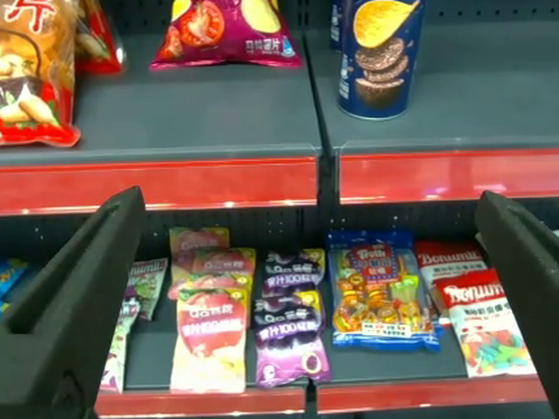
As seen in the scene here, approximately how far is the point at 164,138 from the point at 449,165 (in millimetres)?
237

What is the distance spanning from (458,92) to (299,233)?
1.403 feet

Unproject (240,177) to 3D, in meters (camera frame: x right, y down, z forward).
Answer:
(-0.031, -0.026, 0.350)

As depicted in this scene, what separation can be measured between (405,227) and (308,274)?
207 millimetres

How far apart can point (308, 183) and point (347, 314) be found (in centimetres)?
37.7

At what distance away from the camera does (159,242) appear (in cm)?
80.1

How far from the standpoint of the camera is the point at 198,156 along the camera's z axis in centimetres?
34.8

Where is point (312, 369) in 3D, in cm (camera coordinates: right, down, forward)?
(4.9, 23.5, 62.4)

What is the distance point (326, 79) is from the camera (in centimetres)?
46.2

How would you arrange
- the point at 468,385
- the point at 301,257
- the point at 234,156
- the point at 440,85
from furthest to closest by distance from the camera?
the point at 301,257
the point at 468,385
the point at 440,85
the point at 234,156

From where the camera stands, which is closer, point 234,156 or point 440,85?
point 234,156

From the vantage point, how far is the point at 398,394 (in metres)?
0.64

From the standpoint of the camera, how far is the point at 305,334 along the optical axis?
664mm

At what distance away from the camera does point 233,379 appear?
62.6 centimetres

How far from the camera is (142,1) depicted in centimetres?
55.7

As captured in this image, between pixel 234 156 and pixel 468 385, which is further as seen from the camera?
pixel 468 385

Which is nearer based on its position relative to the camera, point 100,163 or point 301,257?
point 100,163

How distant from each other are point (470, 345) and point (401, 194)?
1.378 ft

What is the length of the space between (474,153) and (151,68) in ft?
1.17

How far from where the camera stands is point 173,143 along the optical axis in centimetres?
35.8

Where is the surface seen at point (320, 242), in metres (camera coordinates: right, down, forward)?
(0.077, 0.062, 0.807)

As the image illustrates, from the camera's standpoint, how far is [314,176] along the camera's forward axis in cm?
35.4

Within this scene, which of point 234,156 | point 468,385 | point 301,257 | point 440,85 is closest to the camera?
point 234,156
